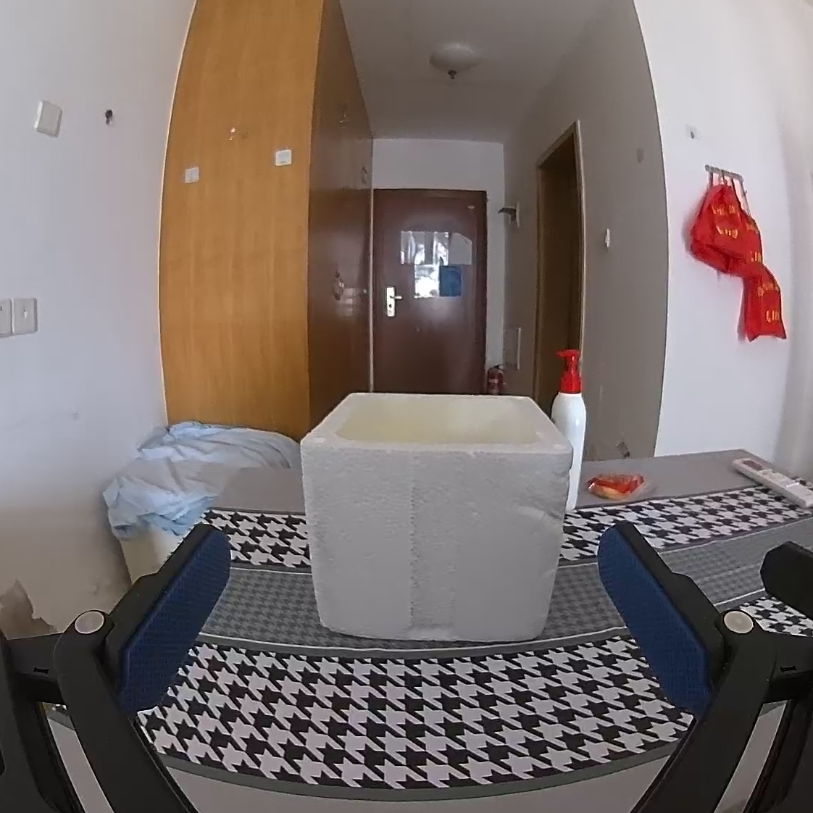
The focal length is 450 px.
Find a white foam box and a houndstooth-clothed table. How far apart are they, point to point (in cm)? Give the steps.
White foam box: pixel (435, 519), depth: about 28.4 cm
Houndstooth-clothed table: pixel (410, 697), depth: about 25.2 cm
Difference in the image plane: about 12.4 cm
Depth difference = 28.4 - 25.2 = 3.2 cm
Total distance = sqrt(difference in the image plane^2 + depth difference^2) = sqrt(12.4^2 + 3.2^2) = 12.8 cm
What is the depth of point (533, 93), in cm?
258.3
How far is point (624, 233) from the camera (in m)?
1.67
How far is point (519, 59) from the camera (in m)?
2.11
